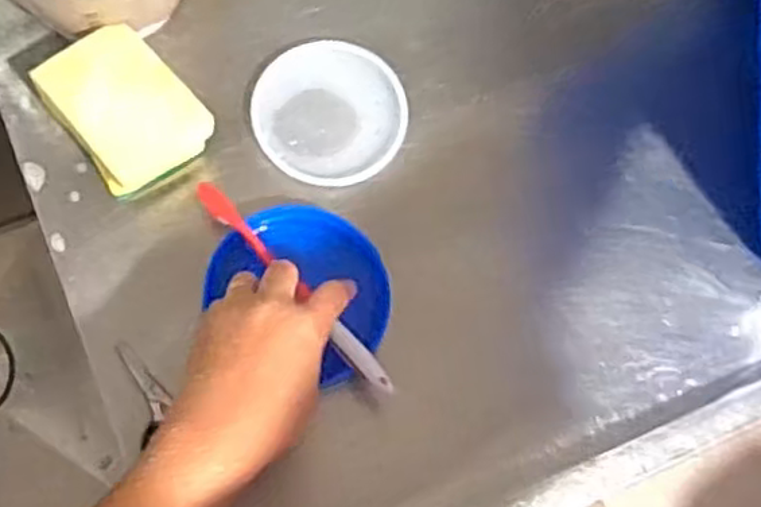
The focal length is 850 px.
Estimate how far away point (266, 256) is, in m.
0.553
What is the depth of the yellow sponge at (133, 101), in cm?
57.2
